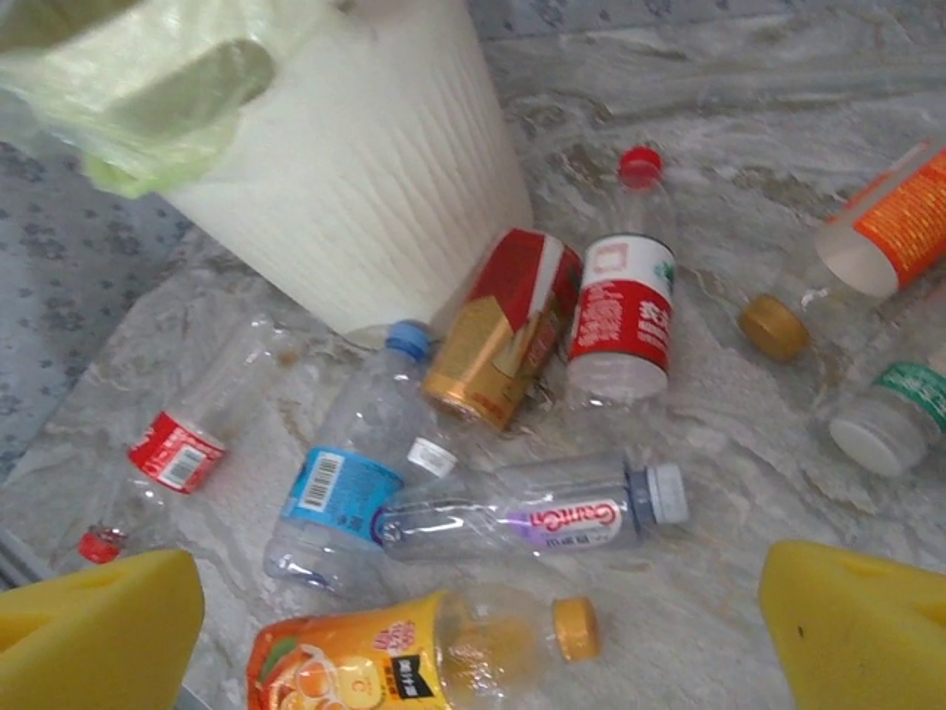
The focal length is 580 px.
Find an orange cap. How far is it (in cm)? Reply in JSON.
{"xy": [577, 620], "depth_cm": 29.4}
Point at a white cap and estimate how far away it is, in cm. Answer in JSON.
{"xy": [665, 481], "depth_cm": 31.4}
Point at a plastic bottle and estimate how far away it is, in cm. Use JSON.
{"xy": [865, 255], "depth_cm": 32.8}
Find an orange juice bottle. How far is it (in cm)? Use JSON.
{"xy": [470, 650], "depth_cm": 31.0}
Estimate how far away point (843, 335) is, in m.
0.358
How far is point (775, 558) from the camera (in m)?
0.090
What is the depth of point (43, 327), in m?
0.670
